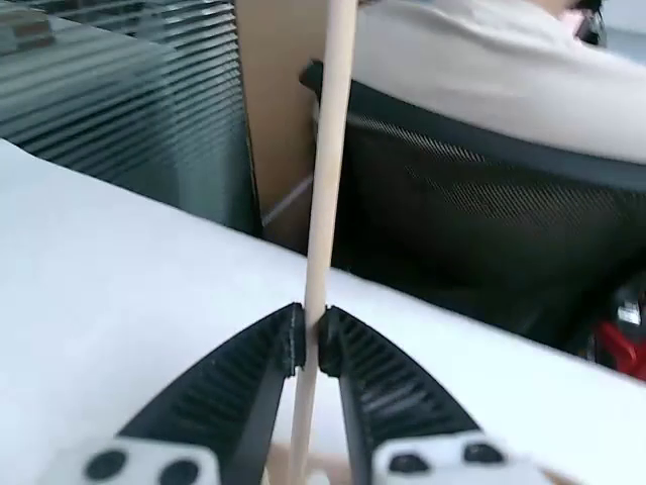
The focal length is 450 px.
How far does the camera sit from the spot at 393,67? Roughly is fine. That's 51 cm.
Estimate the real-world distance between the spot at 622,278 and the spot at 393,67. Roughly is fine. 42 cm
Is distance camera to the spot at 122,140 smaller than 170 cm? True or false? True.
